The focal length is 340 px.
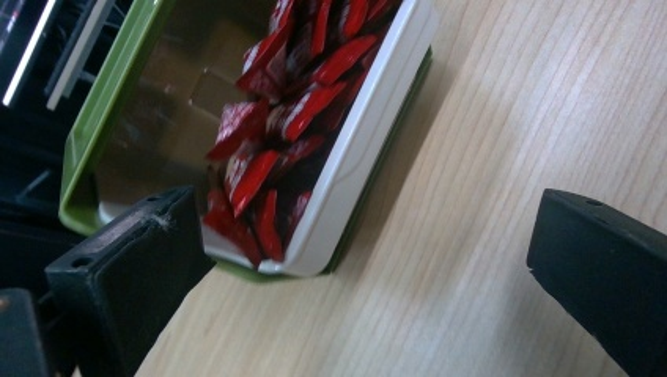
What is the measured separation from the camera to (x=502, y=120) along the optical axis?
15.5cm

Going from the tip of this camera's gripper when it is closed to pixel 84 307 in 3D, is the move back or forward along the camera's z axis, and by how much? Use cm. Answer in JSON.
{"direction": "back", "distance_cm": 5.7}

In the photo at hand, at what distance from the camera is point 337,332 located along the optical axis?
0.180m

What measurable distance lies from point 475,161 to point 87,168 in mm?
155

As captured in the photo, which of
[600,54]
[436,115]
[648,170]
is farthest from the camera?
[436,115]

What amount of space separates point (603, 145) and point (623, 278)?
0.261ft

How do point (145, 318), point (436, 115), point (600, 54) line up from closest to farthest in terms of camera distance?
point (145, 318), point (600, 54), point (436, 115)

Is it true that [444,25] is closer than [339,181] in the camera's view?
No

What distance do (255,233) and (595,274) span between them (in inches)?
4.08

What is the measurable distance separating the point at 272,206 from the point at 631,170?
0.414 ft

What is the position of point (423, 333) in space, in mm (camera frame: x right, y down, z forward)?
(39, 63, 148)

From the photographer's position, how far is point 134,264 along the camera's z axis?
65 millimetres

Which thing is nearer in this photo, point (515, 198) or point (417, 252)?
point (515, 198)

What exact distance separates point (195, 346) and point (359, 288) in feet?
0.562

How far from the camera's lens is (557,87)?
0.143m

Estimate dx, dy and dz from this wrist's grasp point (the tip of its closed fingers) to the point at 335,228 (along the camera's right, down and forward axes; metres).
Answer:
(-0.009, 0.008, 0.022)

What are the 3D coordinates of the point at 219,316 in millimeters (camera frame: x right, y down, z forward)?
(-88, 99, 262)

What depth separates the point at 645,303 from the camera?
0.204ft

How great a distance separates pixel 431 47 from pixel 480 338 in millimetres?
158

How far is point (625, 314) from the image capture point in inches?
2.62

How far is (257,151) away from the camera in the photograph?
0.439ft

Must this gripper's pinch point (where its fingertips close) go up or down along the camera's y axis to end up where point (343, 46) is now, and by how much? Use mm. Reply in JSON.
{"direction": "up", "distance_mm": 63}

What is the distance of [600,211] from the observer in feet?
0.246

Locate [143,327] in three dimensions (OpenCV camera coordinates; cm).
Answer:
(-3.8, 2.8, 6.7)

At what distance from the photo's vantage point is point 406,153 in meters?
0.189

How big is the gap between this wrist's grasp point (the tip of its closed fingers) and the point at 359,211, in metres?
0.085

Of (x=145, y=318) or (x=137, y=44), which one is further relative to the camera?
(x=137, y=44)
